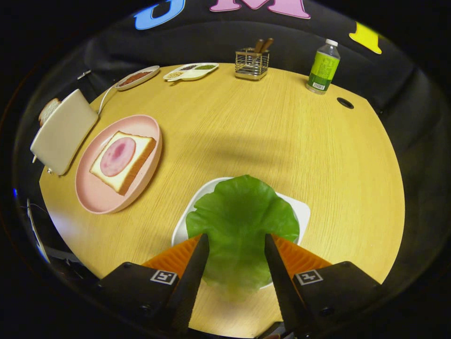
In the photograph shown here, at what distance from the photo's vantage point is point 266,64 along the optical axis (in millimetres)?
318

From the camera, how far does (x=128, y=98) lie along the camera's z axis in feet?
1.24

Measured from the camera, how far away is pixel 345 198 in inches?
6.84

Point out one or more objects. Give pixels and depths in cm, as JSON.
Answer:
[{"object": "white tray", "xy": [300, 210], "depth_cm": 16.9}]

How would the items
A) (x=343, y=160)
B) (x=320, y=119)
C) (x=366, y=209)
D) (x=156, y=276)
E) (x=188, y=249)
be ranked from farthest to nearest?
(x=320, y=119)
(x=343, y=160)
(x=366, y=209)
(x=188, y=249)
(x=156, y=276)

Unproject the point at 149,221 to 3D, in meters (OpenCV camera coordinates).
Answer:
(-0.107, 0.079, 0.184)

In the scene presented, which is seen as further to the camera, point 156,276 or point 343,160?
point 343,160

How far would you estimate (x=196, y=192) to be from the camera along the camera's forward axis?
0.20 metres

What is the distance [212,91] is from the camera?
1.092 feet

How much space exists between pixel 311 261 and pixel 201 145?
22.6 centimetres

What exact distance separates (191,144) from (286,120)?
179 mm

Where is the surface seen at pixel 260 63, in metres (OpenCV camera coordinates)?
(0.081, -0.321, 0.305)

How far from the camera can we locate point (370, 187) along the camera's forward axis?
6.86 inches

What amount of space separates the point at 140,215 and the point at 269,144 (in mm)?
231

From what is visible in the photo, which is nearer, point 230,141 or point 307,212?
point 307,212

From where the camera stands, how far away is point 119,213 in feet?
0.62

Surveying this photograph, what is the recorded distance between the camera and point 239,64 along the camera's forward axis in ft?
1.07

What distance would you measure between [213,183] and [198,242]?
3.78 inches
